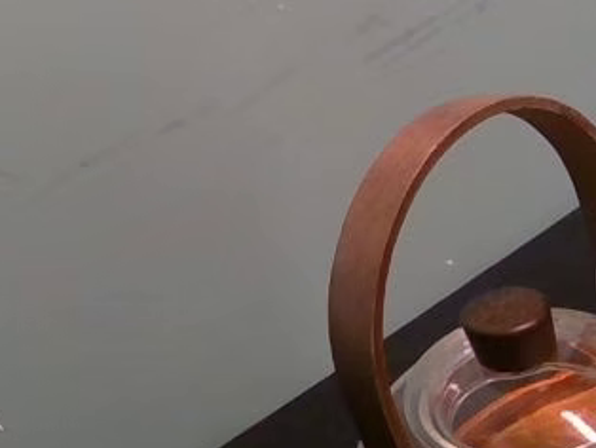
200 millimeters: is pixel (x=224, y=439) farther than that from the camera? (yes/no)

Yes

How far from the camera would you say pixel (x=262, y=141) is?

415 millimeters

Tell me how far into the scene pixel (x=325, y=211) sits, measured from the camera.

442 millimeters

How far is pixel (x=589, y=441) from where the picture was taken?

219 millimeters

